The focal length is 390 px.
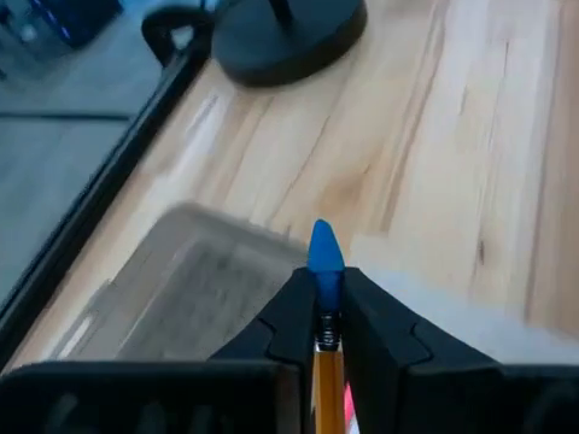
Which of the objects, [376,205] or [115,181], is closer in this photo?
[376,205]

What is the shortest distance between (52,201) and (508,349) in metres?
2.267

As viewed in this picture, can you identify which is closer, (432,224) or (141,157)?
(432,224)

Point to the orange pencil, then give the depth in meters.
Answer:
(326, 361), 0.089 meters

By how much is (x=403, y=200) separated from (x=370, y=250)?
39mm

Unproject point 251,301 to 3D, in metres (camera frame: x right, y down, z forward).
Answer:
(-0.023, 0.052, 0.238)

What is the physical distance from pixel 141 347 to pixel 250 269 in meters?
0.084

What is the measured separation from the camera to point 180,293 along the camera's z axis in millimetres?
259

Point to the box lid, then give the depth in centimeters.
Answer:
(183, 289), 25.9 centimeters

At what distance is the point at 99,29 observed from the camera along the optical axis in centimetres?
291.8

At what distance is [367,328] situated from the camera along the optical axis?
7.4 cm

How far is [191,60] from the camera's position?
417mm

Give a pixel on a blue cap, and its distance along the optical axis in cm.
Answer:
[325,251], 10.4 cm

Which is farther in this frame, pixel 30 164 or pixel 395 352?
pixel 30 164

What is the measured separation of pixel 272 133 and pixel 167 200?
0.340ft

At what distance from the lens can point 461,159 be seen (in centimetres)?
24.4

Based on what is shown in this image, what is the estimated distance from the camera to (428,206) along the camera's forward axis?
0.235 m

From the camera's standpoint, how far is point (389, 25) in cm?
34.6

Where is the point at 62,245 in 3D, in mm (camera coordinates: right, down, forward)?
(-185, 23, 318)

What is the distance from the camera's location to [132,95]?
90.19 inches
